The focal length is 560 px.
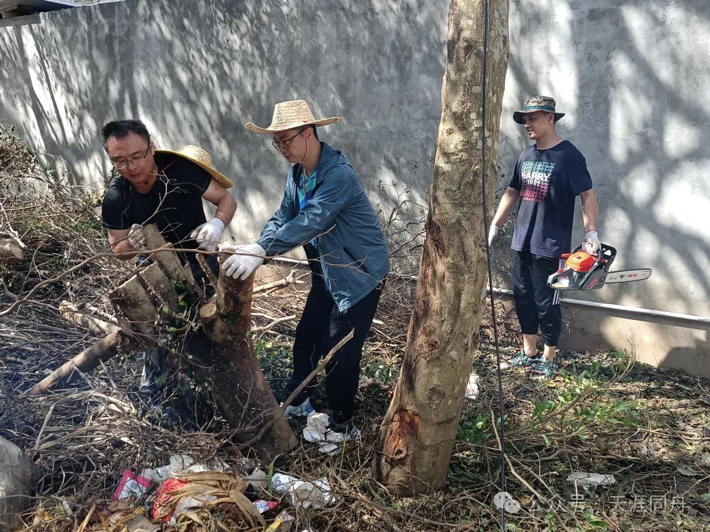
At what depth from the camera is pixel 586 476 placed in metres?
2.79

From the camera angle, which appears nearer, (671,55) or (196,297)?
(196,297)

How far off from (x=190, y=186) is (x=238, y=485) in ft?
5.07

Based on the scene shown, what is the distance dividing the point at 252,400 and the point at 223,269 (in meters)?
0.69

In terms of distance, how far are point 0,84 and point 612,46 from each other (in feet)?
26.6

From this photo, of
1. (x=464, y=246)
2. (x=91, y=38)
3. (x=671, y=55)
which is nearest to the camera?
(x=464, y=246)

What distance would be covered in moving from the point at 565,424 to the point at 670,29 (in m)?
2.74

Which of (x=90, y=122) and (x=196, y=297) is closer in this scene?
(x=196, y=297)

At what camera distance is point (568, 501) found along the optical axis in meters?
2.63

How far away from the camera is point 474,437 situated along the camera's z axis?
2963 millimetres

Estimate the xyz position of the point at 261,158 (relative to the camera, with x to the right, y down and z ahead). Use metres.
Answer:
(-0.96, -1.11, 5.72)

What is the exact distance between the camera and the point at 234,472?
2.44 metres

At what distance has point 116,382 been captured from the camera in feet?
11.4

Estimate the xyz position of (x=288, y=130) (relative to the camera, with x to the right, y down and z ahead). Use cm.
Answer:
(-33, -68, 279)

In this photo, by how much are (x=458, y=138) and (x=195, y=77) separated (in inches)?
178

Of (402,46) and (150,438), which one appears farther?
(402,46)

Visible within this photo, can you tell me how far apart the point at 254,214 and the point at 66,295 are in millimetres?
1960

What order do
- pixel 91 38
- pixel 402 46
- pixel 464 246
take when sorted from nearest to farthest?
1. pixel 464 246
2. pixel 402 46
3. pixel 91 38

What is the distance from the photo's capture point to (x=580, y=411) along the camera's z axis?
10.4ft

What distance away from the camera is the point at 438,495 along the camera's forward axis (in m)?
2.61

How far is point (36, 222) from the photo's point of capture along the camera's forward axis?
5.28m

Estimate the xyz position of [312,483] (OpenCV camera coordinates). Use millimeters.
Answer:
(-191, 984, 2508)

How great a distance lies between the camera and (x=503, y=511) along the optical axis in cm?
238
